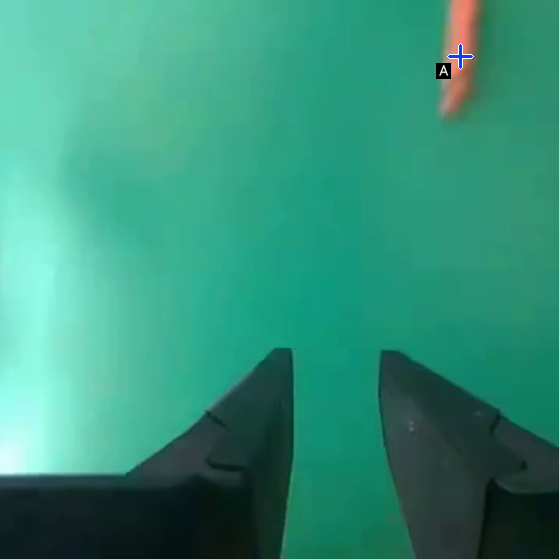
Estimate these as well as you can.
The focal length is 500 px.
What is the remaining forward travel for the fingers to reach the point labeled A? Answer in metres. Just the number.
0.150
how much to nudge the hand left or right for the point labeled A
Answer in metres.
right 0.065
